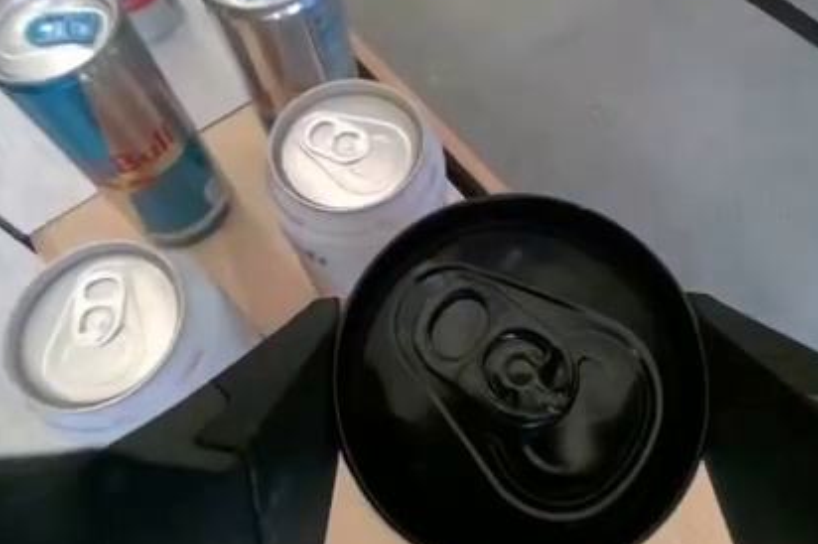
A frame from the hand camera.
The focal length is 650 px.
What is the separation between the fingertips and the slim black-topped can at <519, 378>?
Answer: The gap is 1.7 cm.
